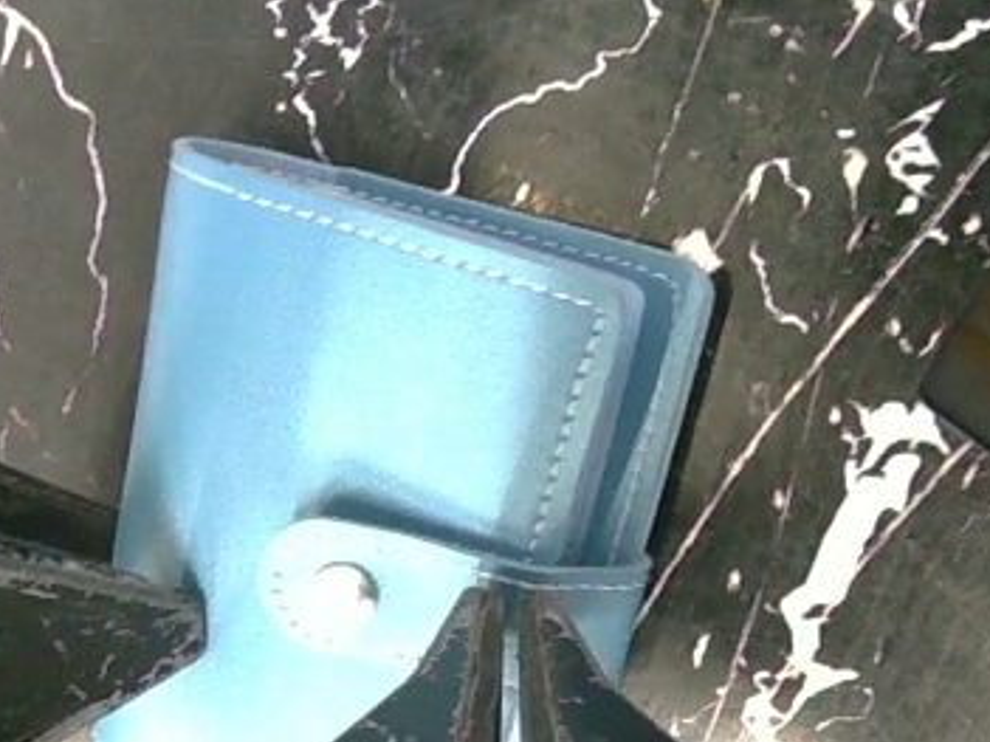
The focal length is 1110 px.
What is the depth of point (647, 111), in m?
0.150
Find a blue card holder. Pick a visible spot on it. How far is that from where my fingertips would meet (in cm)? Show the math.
Where the fingertips would meet: pixel (511, 627), depth ≈ 14.9 cm
Blue card holder: pixel (416, 393), depth ≈ 14.9 cm
Ahead = object depth - fingertip depth = 14.9 - 14.9 = 0.0 cm
Right of the fingertips ≈ -1.3 cm
Down from the fingertips ≈ -3.1 cm
Distance = √(ahead² + right² + down²) = √(0.0² + (-1.3)² + (-3.1)²) = 3.4 cm
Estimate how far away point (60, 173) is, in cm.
18.1
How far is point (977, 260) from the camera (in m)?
0.141
